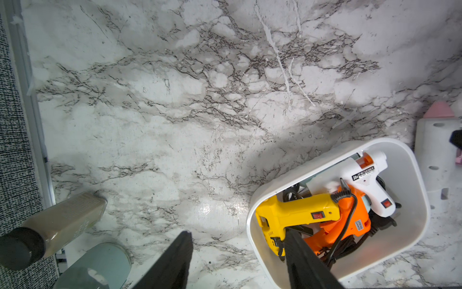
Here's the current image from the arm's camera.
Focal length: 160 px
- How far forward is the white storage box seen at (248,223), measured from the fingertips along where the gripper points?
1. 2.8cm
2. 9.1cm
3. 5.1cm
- 2. 9.1cm
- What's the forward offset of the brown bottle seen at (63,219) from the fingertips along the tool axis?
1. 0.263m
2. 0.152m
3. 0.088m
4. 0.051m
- 3. 0.088m
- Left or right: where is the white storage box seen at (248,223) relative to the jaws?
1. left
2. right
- 2. right
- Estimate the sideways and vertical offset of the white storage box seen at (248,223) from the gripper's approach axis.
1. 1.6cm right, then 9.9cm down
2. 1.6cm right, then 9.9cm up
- 1. 1.6cm right, then 9.9cm down
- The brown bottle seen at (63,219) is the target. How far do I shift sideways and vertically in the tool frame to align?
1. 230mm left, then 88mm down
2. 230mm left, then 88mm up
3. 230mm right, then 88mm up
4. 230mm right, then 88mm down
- 1. 230mm left, then 88mm down
